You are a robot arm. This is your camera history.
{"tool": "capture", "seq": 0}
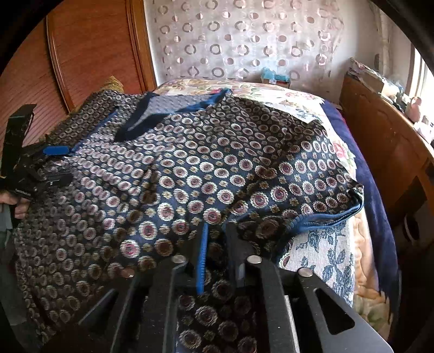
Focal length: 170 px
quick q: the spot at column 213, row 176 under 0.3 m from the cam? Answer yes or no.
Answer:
yes
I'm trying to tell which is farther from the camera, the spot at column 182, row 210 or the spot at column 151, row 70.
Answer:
spot at column 151, row 70
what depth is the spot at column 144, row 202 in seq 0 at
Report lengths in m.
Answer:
0.150
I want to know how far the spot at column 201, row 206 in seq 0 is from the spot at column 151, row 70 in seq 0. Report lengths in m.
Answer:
2.319
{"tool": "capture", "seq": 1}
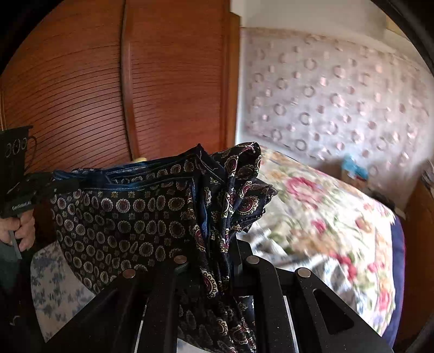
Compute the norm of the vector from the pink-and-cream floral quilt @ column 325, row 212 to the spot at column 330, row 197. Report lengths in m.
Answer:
0.161
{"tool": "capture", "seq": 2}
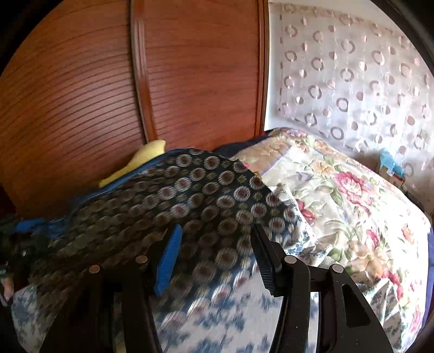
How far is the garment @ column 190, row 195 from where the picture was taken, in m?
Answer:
0.191
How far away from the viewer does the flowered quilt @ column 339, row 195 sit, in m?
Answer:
0.585
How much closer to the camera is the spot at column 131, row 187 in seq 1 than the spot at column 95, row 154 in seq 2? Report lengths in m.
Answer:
0.315
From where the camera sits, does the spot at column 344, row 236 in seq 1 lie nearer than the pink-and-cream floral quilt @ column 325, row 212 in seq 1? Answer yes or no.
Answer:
yes
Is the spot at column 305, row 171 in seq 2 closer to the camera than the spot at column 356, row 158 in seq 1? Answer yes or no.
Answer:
yes
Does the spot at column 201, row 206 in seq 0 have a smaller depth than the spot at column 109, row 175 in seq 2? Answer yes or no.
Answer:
yes
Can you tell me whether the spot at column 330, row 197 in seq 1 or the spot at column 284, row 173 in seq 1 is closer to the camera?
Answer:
spot at column 330, row 197 in seq 1
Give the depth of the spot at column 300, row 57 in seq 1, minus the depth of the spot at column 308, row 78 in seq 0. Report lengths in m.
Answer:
-0.220
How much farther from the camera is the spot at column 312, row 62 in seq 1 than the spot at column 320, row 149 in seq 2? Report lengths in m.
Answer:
0.273
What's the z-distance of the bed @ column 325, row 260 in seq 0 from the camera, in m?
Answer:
0.119
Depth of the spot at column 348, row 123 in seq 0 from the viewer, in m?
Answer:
1.275
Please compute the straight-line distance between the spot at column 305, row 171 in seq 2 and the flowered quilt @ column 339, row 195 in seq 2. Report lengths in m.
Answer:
0.198
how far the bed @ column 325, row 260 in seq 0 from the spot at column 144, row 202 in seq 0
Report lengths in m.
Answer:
0.178
